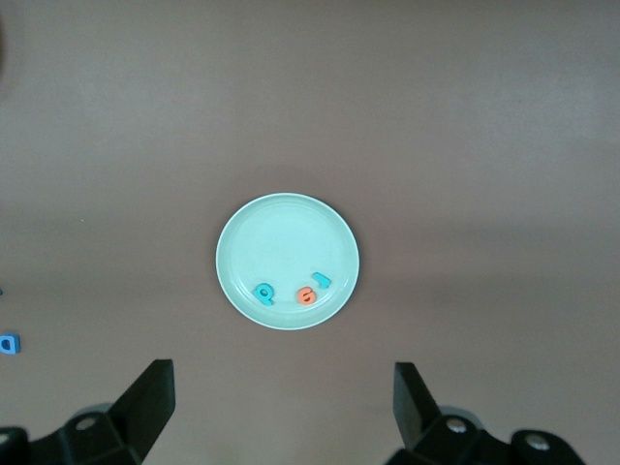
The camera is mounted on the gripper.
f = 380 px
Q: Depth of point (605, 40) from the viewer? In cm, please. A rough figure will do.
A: 47 cm
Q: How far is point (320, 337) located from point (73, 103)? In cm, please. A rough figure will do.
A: 48 cm
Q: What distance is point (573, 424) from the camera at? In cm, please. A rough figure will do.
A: 59 cm
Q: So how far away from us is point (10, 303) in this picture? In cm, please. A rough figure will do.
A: 57 cm
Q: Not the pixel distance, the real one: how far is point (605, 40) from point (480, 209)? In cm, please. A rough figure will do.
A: 26 cm
